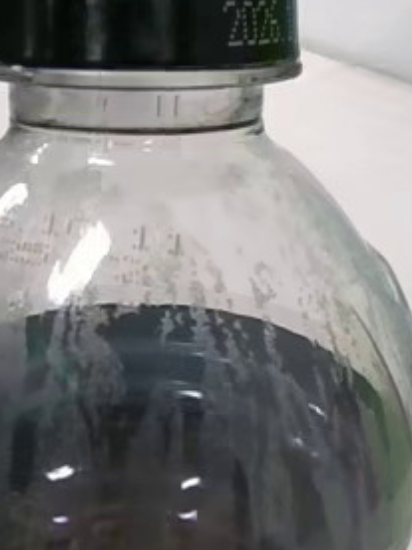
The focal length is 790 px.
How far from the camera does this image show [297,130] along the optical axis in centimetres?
54.2

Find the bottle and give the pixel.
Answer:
(136, 339)

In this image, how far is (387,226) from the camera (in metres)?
0.421

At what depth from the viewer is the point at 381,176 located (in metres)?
0.477

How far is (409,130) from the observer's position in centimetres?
54.5
